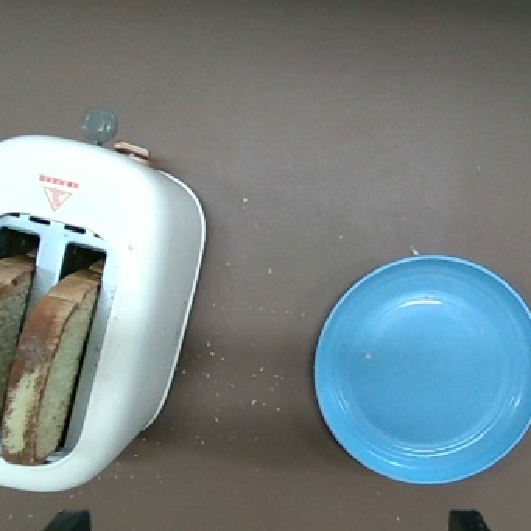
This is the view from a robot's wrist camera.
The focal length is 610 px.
Which side of the white toaster are the jaws on in the picture, left or right? Format: JSON
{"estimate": "right"}
Would the fingertips move past the white toaster with the gripper advancing 30 cm? Format: JSON
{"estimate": true}
